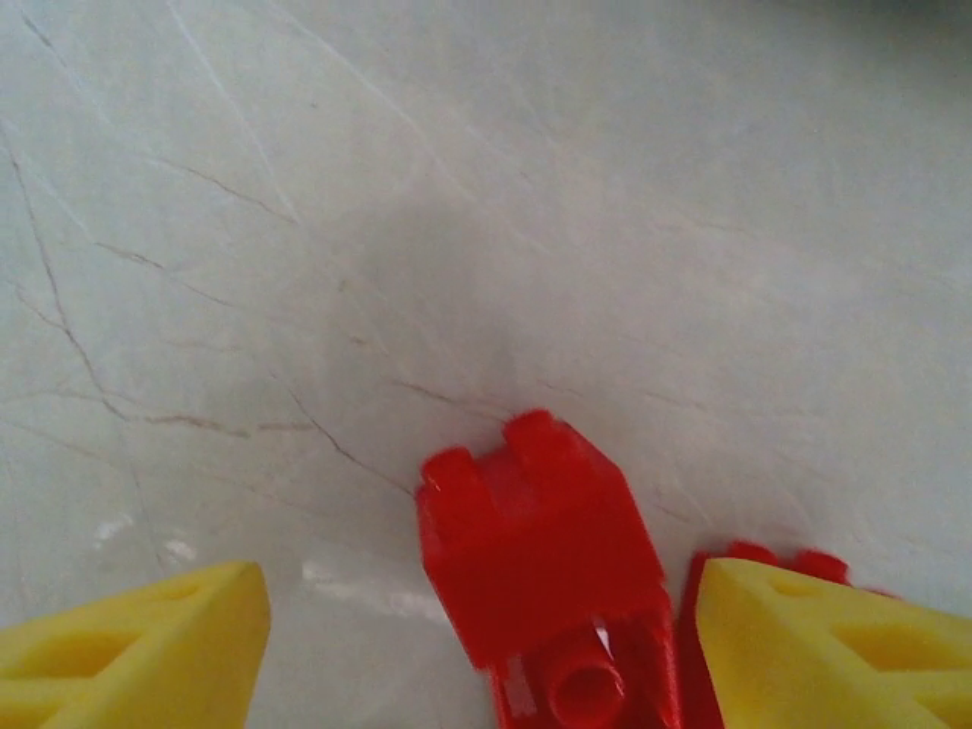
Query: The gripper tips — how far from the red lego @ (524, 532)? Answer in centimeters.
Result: 1.5
